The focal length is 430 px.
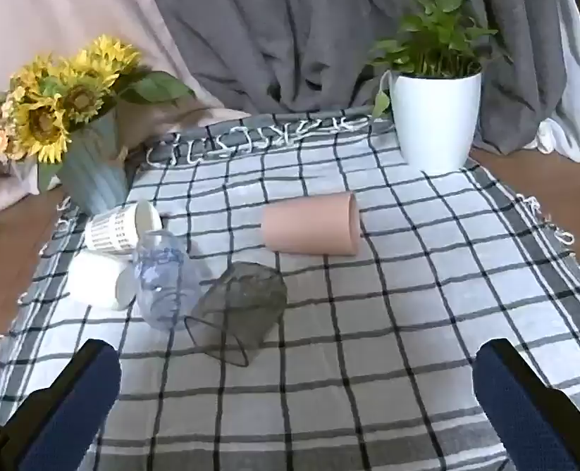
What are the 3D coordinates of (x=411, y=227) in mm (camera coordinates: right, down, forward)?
(155, -10, 542)

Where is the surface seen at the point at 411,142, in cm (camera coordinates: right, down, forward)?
(18.5, -14.0, 63.0)

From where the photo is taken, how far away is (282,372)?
39.9cm

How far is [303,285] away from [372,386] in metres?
0.155

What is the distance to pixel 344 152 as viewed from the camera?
726 millimetres

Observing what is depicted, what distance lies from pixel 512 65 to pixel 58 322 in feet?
2.442

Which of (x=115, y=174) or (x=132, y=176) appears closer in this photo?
(x=115, y=174)

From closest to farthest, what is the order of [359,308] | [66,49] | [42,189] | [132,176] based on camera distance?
[359,308] < [42,189] < [66,49] < [132,176]

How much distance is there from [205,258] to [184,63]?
16.85 inches

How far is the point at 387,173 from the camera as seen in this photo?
65.4cm

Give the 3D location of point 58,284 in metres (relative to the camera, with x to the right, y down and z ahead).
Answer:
(-0.328, 0.072, 0.552)

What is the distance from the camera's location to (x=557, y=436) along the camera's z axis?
6.6 cm

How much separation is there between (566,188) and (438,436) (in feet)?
1.476

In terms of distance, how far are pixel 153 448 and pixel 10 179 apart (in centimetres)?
74.0

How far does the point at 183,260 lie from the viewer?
0.467 meters

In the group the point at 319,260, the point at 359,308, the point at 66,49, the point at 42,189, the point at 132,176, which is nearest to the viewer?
the point at 359,308

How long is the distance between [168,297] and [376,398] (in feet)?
0.745

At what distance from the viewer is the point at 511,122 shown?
0.629 metres

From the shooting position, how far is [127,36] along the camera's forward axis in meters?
0.647

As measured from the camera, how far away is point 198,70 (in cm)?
76.8

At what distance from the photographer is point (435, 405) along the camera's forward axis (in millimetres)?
343

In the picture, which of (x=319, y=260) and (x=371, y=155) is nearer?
(x=319, y=260)
